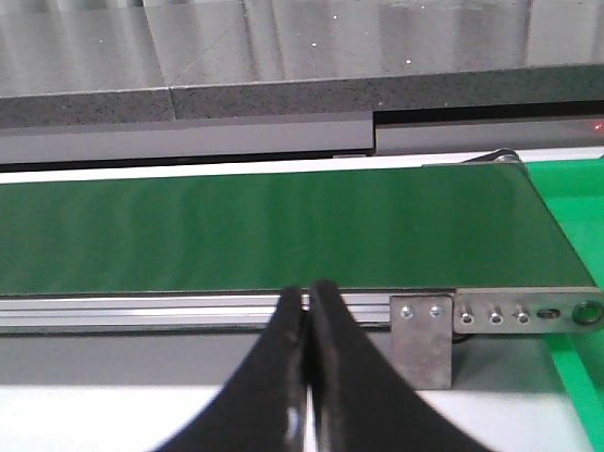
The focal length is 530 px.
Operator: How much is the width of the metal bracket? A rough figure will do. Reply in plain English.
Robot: Approximately 0.03 m.
